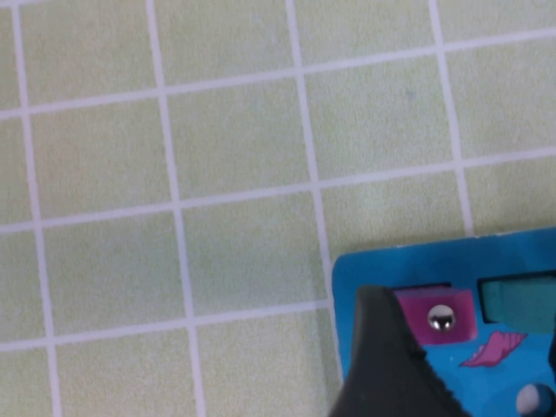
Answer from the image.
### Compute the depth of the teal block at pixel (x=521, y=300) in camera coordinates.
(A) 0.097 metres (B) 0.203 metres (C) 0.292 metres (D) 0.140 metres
(D)

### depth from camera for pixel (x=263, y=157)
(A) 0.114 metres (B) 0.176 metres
(B)

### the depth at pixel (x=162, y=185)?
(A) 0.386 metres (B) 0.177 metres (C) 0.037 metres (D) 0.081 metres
(B)

